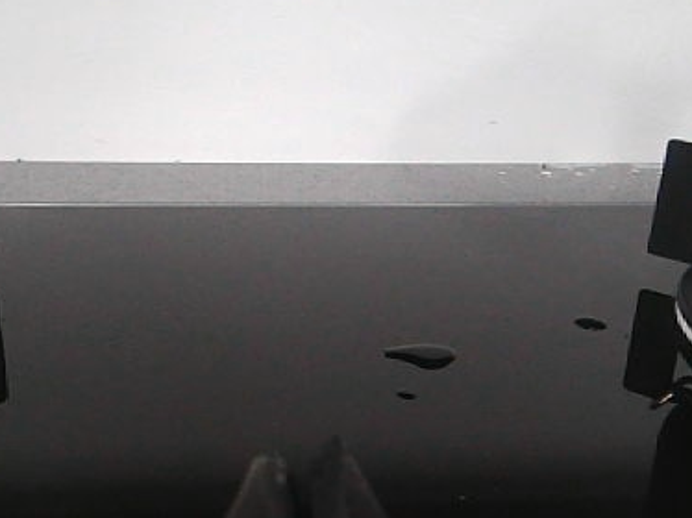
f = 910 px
The 3D distance between the point at (415, 119) and the point at (76, 148) comes to 206 mm.
In camera coordinates, the point at (626, 98) has a depth of 571 mm.
The point at (676, 15) has a depth from the camera of 554 mm.
The camera is separated from the point at (415, 119) by 561 mm.
In the real scene, the point at (655, 12) and the point at (145, 30) are separated by 300 mm, point to point.
